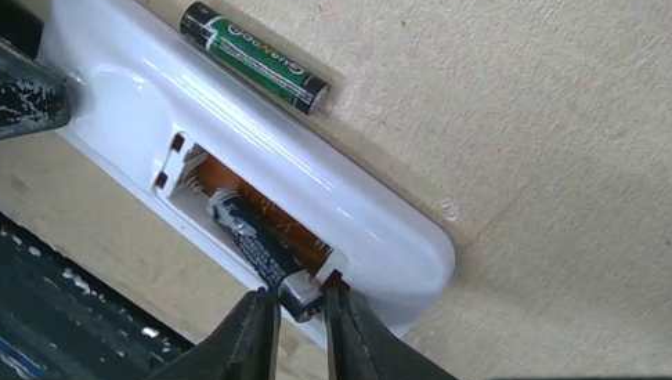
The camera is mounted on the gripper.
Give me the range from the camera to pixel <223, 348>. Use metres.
0.10 metres

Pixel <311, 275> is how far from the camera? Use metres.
0.15 metres

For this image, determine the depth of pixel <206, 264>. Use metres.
0.20 metres

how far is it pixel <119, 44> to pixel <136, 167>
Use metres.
0.03 metres

